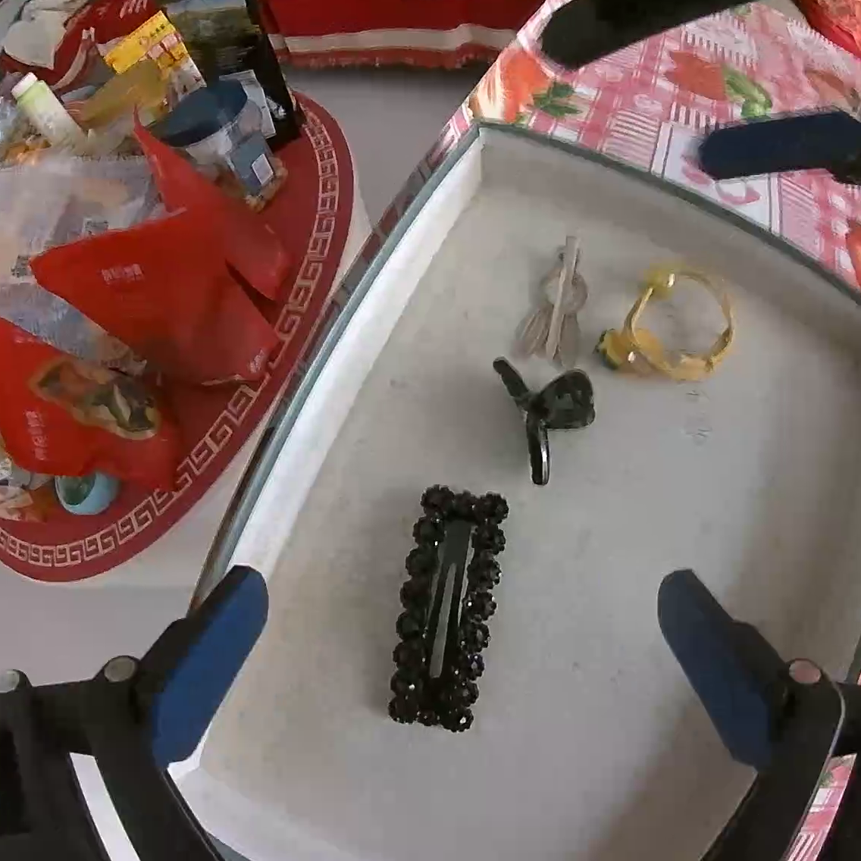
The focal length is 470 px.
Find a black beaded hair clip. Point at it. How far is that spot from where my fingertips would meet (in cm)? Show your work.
Where the fingertips would meet: pixel (459, 556), depth: about 13.1 cm
Black beaded hair clip: pixel (449, 603), depth: about 13.4 cm
Forward = object depth - fingertip depth = 13.4 - 13.1 = 0.3 cm
Right of the fingertips: about -0.3 cm
Down from the fingertips: about 1.6 cm
Total distance = sqrt(forward^2 + right^2 + down^2) = sqrt(0.3^2 + (-0.3)^2 + 1.6^2) = 1.7 cm
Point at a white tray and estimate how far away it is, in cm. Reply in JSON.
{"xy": [592, 781], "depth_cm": 12.2}
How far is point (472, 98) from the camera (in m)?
0.175
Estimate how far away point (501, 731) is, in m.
0.129
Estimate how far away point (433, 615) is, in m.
0.134
